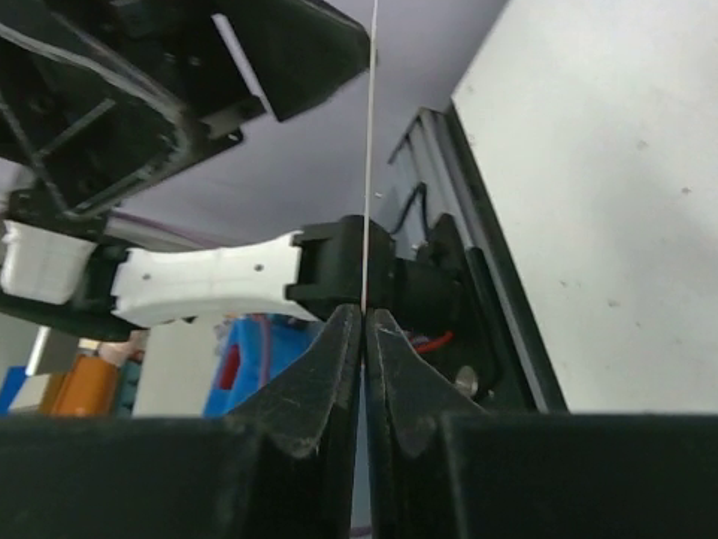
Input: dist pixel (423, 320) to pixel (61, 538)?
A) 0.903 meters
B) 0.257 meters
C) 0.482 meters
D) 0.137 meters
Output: C
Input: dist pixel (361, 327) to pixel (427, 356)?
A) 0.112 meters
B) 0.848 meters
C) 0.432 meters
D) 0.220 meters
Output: C
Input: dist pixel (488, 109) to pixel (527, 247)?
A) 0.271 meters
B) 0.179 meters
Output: B
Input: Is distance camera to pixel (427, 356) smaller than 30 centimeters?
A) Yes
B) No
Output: B
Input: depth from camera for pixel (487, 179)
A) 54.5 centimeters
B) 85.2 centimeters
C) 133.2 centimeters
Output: A
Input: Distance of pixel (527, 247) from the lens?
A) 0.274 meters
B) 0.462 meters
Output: B
